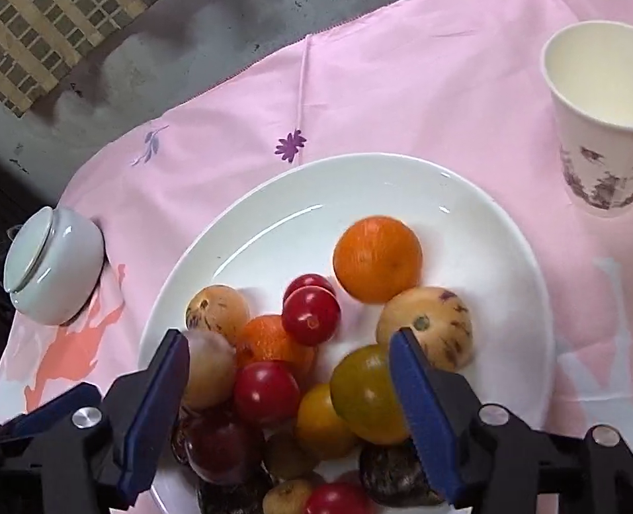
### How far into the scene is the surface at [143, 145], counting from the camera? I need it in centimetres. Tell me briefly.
Around 47.2 cm.

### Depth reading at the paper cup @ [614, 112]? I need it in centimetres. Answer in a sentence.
Its depth is about 16.1 cm.

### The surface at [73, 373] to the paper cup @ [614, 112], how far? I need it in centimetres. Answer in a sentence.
They're about 48.2 cm apart.

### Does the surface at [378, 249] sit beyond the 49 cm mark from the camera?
no

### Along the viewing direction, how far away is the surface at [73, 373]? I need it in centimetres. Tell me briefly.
34.7 cm or so.

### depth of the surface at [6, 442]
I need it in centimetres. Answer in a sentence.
It's about 6.4 cm away.

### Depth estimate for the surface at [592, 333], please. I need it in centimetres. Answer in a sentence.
The surface at [592, 333] sits about 16.4 cm away.

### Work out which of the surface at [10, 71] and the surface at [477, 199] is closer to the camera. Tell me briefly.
The surface at [477, 199].

